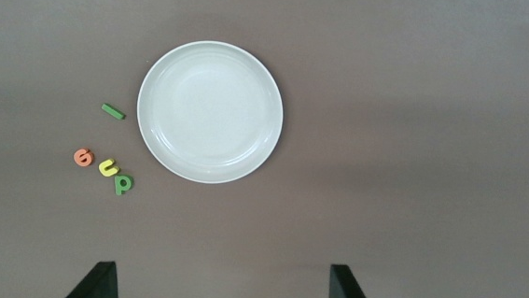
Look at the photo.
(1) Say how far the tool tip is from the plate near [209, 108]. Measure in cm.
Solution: 36.4cm
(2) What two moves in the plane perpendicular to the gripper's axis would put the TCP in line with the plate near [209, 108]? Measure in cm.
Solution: left: 4.4cm, then up: 6.4cm
